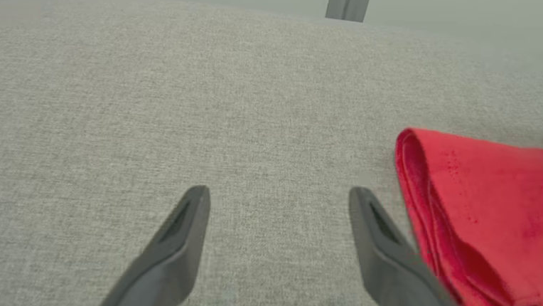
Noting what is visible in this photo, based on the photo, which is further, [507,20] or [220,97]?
[507,20]

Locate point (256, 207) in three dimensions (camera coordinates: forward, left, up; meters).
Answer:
(0.169, 0.006, -0.026)

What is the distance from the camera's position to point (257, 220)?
164 mm

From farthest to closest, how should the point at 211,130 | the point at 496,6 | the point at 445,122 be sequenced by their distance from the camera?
the point at 496,6 > the point at 445,122 > the point at 211,130

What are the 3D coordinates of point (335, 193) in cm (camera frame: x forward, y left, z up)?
(18.1, -3.5, -2.1)

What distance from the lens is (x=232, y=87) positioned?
9.46 inches

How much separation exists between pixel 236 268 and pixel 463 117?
0.196 metres

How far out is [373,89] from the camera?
259 mm

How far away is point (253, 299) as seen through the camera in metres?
0.137

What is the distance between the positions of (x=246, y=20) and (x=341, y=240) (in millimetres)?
247

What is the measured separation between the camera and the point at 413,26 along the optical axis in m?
0.692

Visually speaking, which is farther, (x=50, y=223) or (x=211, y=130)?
(x=211, y=130)

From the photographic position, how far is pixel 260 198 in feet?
0.569

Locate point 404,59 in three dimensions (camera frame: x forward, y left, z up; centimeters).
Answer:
(30.5, -11.7, 8.1)

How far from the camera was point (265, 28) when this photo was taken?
1.059 feet

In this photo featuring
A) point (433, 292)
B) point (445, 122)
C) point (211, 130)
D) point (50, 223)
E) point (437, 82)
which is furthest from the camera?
point (437, 82)

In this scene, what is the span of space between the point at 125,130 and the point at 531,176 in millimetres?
216

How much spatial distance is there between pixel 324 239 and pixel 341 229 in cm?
1.1

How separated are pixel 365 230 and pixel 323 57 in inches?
8.84

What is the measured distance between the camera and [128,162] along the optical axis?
18.0 centimetres

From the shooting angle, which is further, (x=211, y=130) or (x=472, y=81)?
(x=472, y=81)

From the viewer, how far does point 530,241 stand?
0.147 meters

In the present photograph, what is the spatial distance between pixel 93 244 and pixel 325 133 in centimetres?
14.1
